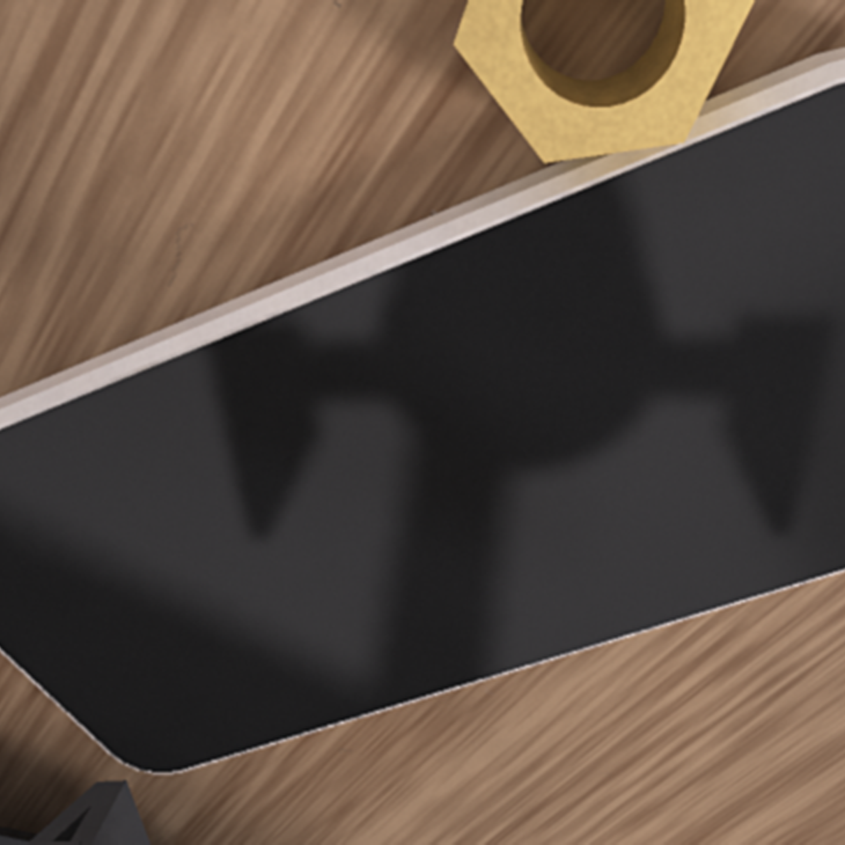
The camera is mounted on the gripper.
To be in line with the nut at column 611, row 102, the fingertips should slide 1.0 centimetres right.
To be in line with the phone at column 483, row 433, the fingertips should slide 0.4 centimetres left.
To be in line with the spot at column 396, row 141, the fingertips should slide 1.4 centimetres left.
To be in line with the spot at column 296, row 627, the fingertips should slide 3.4 centimetres left.
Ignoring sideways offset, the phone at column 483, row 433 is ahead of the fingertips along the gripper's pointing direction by 3.0 centimetres.
